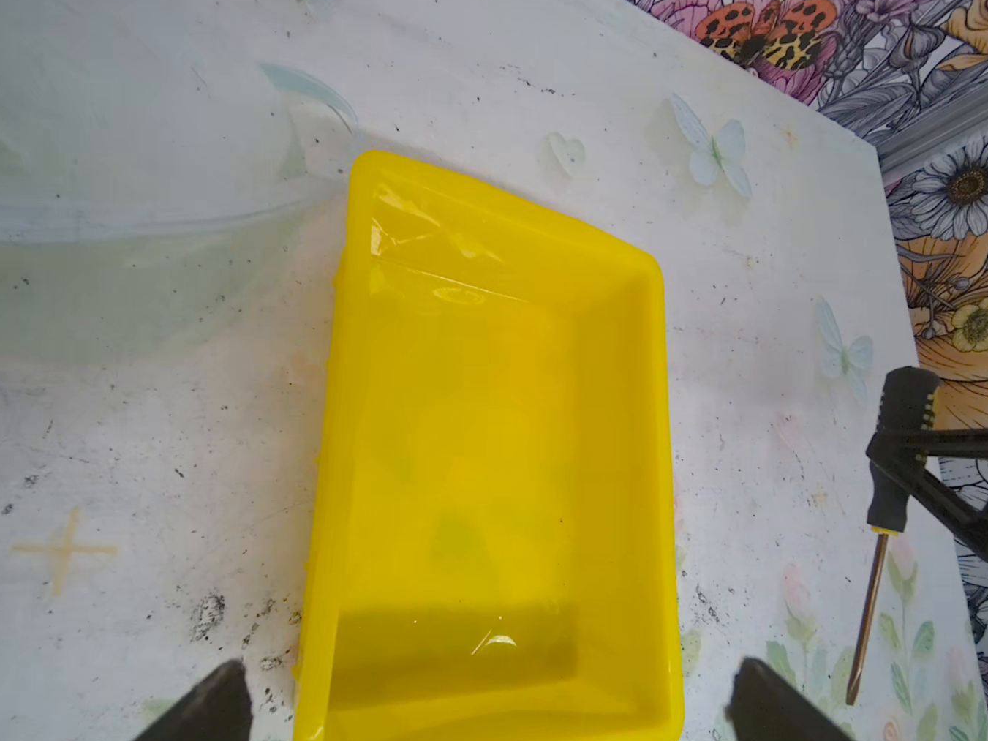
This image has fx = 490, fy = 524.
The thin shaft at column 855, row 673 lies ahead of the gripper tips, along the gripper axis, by 0.205 meters.
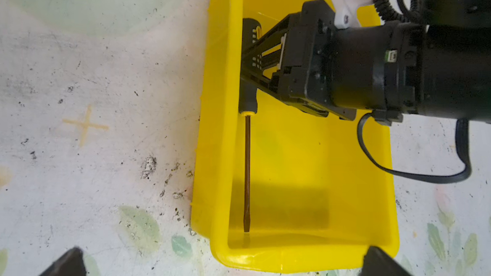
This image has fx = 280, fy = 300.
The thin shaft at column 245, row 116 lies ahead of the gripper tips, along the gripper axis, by 0.181 meters.
